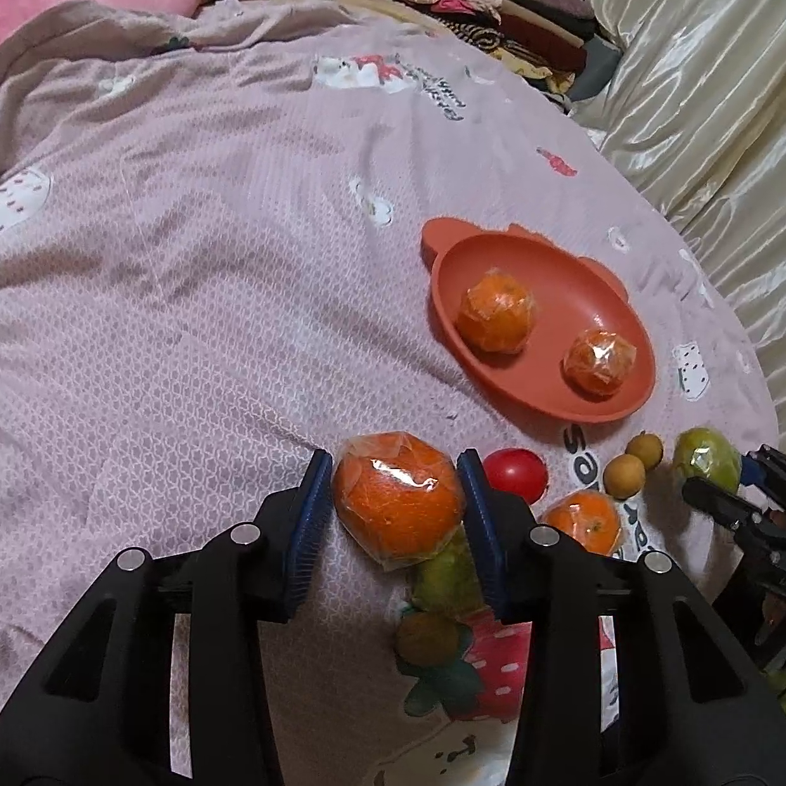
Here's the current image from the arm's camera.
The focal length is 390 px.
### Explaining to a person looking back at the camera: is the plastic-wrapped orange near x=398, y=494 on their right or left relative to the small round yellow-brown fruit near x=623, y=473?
Right.

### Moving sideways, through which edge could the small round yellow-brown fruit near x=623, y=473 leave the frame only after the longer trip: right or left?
Left.

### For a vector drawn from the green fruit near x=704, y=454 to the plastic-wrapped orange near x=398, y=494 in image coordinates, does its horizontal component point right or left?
Left.

